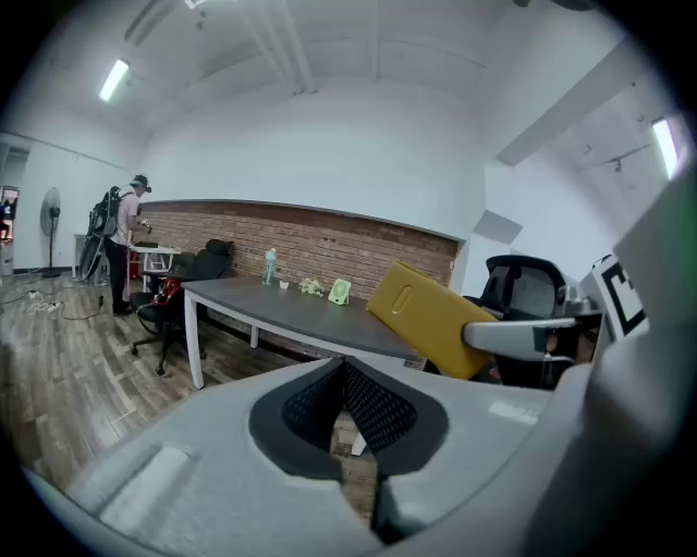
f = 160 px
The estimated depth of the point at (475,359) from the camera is 0.135 meters.
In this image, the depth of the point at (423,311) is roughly 0.180 meters.
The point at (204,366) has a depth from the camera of 1.029 meters.
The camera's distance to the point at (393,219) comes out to 1.228 meters.
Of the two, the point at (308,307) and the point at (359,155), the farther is the point at (359,155).
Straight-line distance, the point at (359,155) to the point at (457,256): 1.228 meters.
